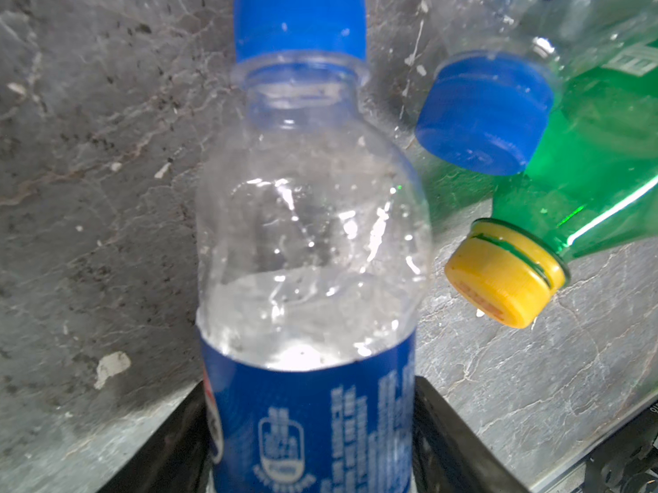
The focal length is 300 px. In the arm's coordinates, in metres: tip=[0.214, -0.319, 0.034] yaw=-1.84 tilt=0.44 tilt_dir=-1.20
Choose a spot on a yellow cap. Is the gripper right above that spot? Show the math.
Yellow cap: at (504, 272)
Where the gripper would land: (288, 355)
Offset right in the image ≈ 0.057 m
Offset up in the image ≈ 0.038 m
Image right, in the arm's axes = (cos(yaw), sin(yaw)) = (cos(-1.84), sin(-1.84)) = (-0.266, -0.964)
Image up, in the arm's axes = (-sin(yaw), cos(yaw)) = (0.964, -0.266)
Move = offset right × image right + offset up × image up = 0.057 × (-0.266, -0.964) + 0.038 × (0.964, -0.266) = (0.021, -0.065) m
Goal = tip + move = (0.214, -0.319) + (0.021, -0.065) = (0.235, -0.384) m
Length of the move = √(0.021² + (-0.065)²) = 0.068 m
Lined up (within 0.02 m)? 0.068 ≥ 0.02, so no
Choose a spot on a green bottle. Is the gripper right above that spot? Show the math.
Green bottle: at (636, 154)
Where the gripper would land: (288, 355)
Offset right in the image ≈ 0.086 m
Offset up in the image ≈ 0.071 m
Image right, in the arm's axes = (cos(yaw), sin(yaw)) = (cos(-1.84), sin(-1.84)) = (-0.266, -0.964)
Image up, in the arm's axes = (-sin(yaw), cos(yaw)) = (0.964, -0.266)
Move = offset right × image right + offset up × image up = 0.086 × (-0.266, -0.964) + 0.071 × (0.964, -0.266) = (0.046, -0.102) m
Goal = tip + move = (0.214, -0.319) + (0.046, -0.102) = (0.260, -0.421) m
Length of the move = √(0.046² + (-0.102)²) = 0.112 m
Lined up (within 0.02 m)? 0.112 ≥ 0.02, so no
